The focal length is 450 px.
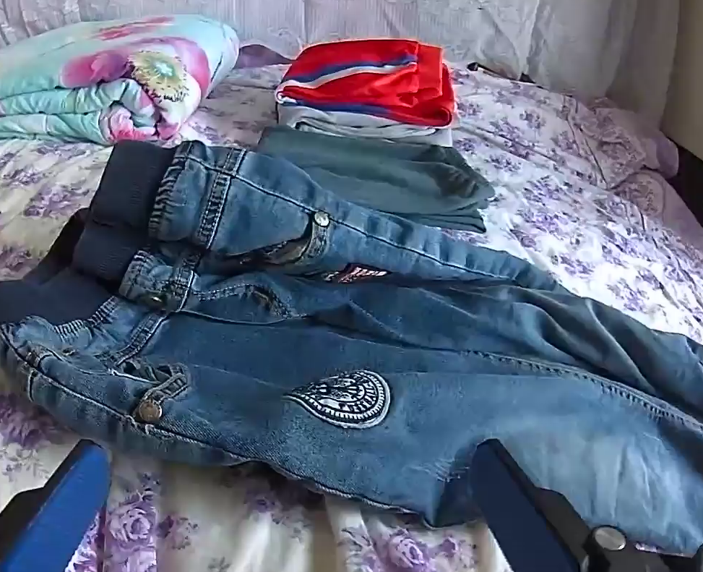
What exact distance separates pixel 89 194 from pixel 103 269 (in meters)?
0.169

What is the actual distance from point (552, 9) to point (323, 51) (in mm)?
529

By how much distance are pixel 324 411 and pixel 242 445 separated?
0.132 ft

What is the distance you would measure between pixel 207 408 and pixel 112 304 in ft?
0.385

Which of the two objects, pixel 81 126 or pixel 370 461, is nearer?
pixel 370 461

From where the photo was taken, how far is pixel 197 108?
614 mm

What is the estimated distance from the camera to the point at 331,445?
0.179 meters

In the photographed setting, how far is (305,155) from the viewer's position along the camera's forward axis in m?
0.472

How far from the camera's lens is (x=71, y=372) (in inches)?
6.23

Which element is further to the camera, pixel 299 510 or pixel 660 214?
pixel 660 214

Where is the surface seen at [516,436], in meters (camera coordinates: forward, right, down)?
(0.242, 0.101, 0.087)

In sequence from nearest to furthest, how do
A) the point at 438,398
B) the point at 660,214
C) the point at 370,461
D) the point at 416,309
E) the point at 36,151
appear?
the point at 370,461 → the point at 438,398 → the point at 416,309 → the point at 36,151 → the point at 660,214

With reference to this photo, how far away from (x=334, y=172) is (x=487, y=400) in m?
0.301

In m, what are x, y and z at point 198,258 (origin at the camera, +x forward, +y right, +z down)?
(0.262, -0.094, -0.018)

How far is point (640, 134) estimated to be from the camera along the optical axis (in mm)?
793

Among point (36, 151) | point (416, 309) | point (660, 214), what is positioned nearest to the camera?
point (416, 309)

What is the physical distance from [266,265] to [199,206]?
59 millimetres

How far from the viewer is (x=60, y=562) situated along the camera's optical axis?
6.4 cm

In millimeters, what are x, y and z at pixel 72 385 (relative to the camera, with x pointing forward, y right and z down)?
(155, -115, 40)

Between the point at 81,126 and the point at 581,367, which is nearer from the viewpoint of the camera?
the point at 581,367

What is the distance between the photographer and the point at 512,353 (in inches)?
12.00

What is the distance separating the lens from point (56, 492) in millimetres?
69

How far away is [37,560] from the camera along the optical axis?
5.6 cm
